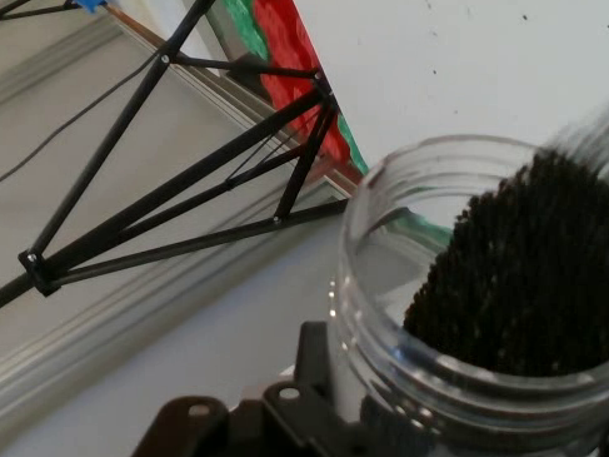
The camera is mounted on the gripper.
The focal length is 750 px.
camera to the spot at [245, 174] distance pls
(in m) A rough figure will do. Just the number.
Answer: 1.10
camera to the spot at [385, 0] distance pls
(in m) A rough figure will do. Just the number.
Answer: 0.58
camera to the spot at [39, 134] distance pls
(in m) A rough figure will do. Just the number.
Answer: 2.08
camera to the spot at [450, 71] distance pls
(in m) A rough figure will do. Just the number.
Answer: 0.55
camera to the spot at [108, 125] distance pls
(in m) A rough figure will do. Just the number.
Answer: 1.93
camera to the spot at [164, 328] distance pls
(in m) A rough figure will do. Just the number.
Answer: 1.13
